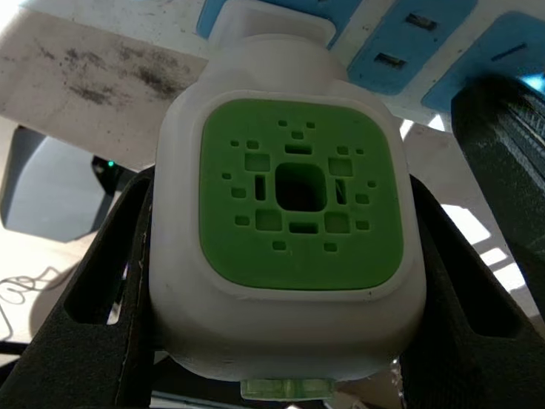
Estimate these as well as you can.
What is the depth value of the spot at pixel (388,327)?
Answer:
about 8.2cm
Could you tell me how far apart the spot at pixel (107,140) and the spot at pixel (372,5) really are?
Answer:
about 11.0cm
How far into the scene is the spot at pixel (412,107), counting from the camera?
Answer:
about 15.6cm
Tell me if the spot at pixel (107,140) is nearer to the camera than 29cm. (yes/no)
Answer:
yes
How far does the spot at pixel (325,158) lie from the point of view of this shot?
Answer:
about 8.8cm
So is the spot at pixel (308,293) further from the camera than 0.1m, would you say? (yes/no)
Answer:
no
